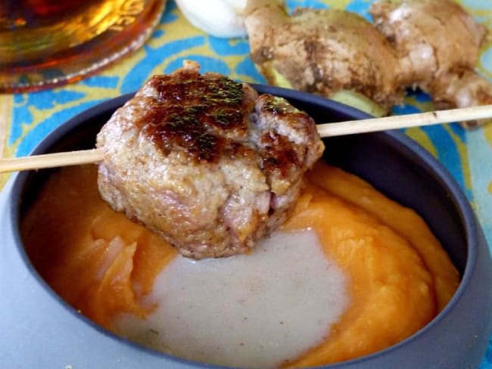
the meatball - width:
50 mm
the meatball range from camera:
234 mm
the sweet potato puree at (325, 208) size along longest axis:
109 mm
depth reading for the sweet potato puree at (325, 208):
260 mm
